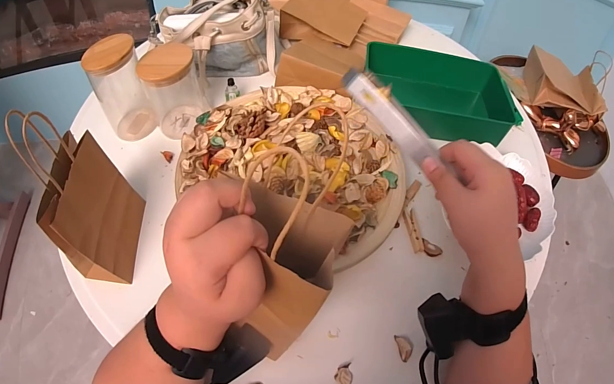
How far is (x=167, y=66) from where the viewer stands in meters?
0.394

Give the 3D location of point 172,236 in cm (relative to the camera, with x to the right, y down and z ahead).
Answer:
(-8.3, 2.9, 19.4)

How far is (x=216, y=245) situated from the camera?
0.631 feet

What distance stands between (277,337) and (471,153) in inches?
9.33

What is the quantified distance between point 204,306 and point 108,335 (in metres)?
0.243

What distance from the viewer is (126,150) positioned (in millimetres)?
476

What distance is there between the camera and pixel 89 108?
52.7 cm

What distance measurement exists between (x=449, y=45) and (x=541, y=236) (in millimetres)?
486

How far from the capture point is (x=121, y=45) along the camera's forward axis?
37.8 centimetres

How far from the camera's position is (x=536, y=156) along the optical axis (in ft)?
1.582

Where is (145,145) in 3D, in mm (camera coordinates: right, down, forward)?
(-254, -67, 479)

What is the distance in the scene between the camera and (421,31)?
2.215 ft

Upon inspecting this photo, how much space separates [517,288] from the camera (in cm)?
24.2

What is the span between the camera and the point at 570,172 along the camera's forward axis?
0.667 meters

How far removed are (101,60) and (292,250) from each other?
0.356 metres

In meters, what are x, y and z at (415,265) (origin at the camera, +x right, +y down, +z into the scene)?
(0.133, 0.093, 0.394)
